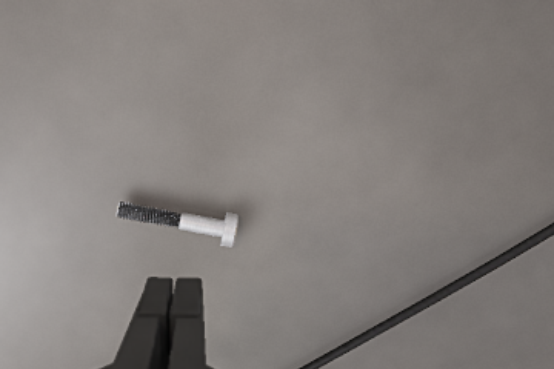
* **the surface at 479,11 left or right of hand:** right
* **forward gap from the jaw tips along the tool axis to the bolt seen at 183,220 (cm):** 9.6
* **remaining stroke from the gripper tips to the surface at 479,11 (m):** 0.104
